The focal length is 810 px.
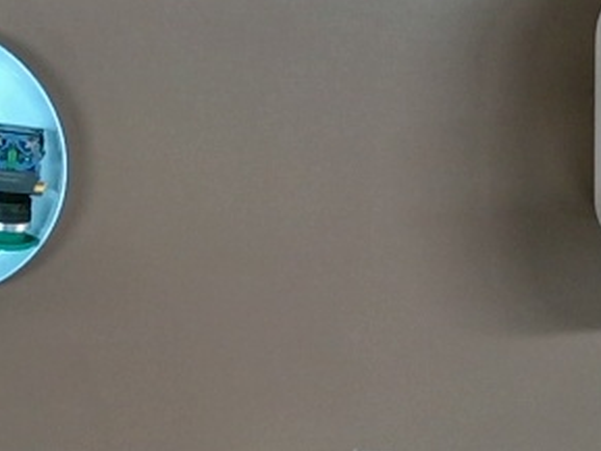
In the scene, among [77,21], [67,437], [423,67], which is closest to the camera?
[77,21]

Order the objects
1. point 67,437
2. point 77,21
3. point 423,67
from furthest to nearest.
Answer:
point 67,437
point 423,67
point 77,21

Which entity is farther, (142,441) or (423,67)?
(142,441)

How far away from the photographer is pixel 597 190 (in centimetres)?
55.9

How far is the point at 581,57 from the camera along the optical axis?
1.802 ft

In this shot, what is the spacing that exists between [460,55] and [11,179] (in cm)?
29.9

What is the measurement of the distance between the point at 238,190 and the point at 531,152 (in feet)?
0.65

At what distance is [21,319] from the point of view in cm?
54.2

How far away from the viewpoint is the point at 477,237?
0.58m

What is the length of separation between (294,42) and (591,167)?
218mm

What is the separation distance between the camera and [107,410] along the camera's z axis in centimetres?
57.2

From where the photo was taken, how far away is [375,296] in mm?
577

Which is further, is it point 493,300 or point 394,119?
point 493,300

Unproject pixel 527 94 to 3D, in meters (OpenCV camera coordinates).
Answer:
(0.146, -0.087, 0.551)

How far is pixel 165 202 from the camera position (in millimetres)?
534

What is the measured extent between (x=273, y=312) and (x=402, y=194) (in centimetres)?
11.9

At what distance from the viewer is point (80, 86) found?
1.649 feet

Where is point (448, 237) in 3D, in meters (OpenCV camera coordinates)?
(0.098, 0.008, 0.572)

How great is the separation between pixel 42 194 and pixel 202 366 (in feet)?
0.55

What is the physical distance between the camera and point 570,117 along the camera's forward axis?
560 millimetres

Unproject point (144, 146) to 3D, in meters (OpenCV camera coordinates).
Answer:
(-0.103, -0.052, 0.521)

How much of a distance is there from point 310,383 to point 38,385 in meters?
0.19

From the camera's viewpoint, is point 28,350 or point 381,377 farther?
point 381,377
